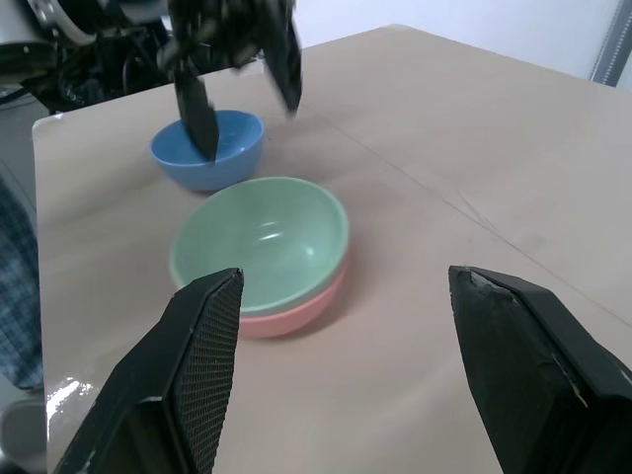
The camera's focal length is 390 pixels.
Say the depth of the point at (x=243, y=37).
Approx. 9.5 inches
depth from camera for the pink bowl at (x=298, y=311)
Approx. 10.2 inches
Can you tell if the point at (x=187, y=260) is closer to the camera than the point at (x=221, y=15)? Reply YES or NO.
NO
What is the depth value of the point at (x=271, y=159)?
Approx. 19.3 inches
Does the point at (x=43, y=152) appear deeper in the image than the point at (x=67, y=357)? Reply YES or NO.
YES
